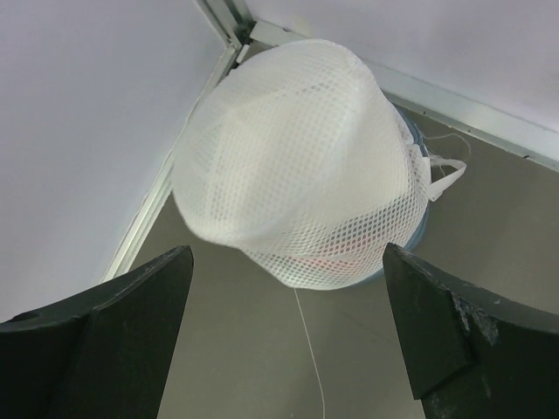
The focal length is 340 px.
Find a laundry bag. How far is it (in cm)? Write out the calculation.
Position in the image: (301, 172)
Edge pixels: (230, 246), (383, 94)
Apparent size = √((383 - 230)² + (246 - 94)²) = 216 px
Physical size ≈ 13.2 cm
Depth = focal length · physical size / apparent size = 340 · 13.2 / 216 = 20.8 cm
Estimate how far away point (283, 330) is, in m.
0.30
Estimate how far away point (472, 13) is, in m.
0.21
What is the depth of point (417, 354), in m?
0.11
